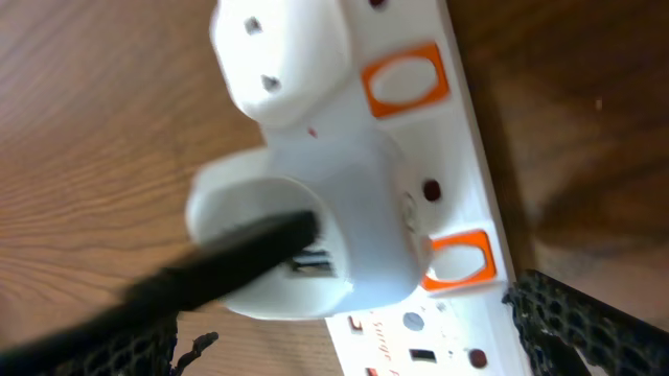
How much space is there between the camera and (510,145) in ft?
0.349

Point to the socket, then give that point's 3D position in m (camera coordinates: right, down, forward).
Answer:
(459, 136), at (0.036, -0.014, 0.095)

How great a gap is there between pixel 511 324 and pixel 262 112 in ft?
0.338

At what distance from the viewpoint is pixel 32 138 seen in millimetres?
273

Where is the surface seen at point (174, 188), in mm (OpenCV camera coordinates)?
(-92, 1, 198)

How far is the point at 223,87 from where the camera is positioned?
0.522 ft

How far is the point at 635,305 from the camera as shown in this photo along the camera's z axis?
0.102 metres

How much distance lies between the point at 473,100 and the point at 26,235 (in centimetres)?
42.9

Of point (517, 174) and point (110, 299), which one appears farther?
point (110, 299)

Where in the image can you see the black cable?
(209,277)

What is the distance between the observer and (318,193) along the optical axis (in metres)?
0.076

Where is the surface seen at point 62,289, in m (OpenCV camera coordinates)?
(-0.266, 0.103, 0.332)

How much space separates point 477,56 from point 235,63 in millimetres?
78

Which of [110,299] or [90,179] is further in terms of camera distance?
[110,299]

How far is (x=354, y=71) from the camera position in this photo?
9.7 cm

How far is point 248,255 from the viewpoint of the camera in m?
0.061

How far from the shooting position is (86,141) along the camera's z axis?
0.233 m

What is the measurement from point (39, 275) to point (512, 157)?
1.483 ft

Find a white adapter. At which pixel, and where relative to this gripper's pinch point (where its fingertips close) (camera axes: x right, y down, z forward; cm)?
(366, 230), offset (0.8, -2.5, -2.0)

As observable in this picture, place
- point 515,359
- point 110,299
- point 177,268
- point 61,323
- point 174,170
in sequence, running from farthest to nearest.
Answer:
point 61,323
point 110,299
point 174,170
point 515,359
point 177,268
